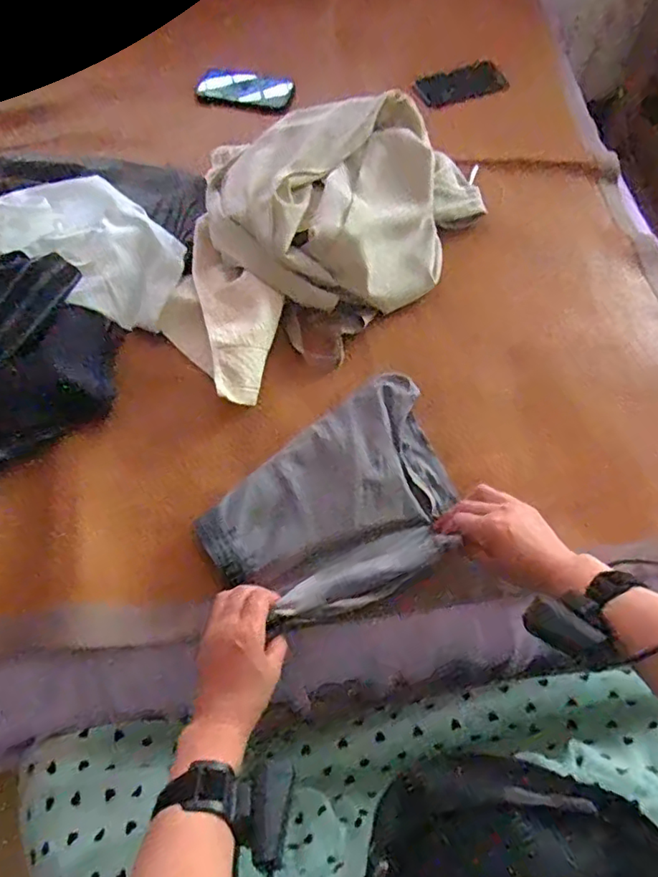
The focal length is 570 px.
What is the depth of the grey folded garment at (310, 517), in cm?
61.3
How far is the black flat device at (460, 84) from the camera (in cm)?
102.0
